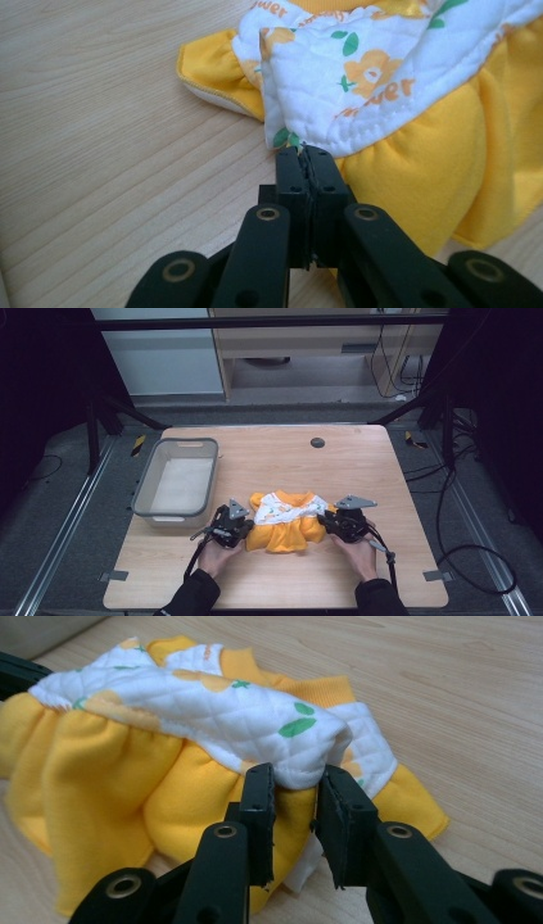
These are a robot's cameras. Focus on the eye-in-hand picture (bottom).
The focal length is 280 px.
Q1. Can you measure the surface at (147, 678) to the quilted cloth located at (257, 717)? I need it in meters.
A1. 0.055m.

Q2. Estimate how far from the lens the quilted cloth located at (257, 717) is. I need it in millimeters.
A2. 100mm.

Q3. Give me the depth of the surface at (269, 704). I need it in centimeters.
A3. 10.3cm.

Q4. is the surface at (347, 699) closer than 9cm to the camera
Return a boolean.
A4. False

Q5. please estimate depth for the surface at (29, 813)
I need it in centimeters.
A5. 14.3cm.

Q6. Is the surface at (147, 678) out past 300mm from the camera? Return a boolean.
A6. False

